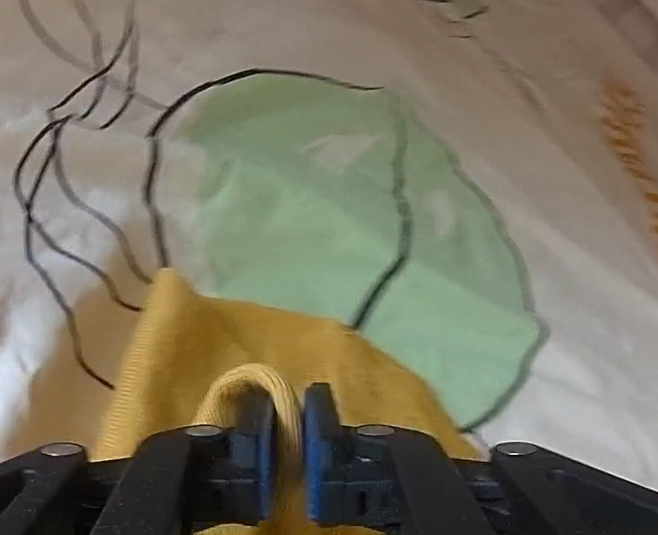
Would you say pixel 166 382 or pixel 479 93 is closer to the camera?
pixel 166 382

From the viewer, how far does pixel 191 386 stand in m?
0.19

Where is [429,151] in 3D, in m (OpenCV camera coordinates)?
(0.064, -0.074, 0.408)

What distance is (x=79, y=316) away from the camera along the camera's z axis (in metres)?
0.18

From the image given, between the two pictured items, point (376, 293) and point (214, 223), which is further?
point (376, 293)

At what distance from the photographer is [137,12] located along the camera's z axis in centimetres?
30.4

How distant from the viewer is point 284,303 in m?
0.26

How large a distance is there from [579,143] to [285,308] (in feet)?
1.65

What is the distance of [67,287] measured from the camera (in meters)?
0.19

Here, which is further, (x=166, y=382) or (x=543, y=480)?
(x=166, y=382)

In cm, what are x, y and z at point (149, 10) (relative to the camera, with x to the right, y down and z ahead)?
(-9.3, -13.5, 31.3)

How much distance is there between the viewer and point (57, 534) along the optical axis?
76 millimetres

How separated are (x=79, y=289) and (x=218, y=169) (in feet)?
0.32

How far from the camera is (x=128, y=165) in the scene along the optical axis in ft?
0.78

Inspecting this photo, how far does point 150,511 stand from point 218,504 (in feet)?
0.07

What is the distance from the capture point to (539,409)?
0.31m

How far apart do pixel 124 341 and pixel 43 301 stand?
0.03 m
